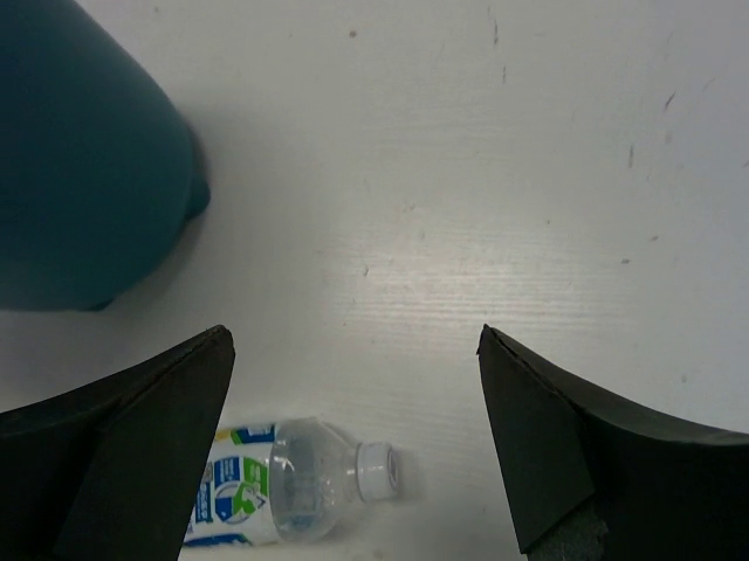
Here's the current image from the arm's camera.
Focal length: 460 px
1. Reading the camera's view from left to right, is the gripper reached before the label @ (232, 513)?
no
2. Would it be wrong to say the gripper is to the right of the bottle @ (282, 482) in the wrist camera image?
no
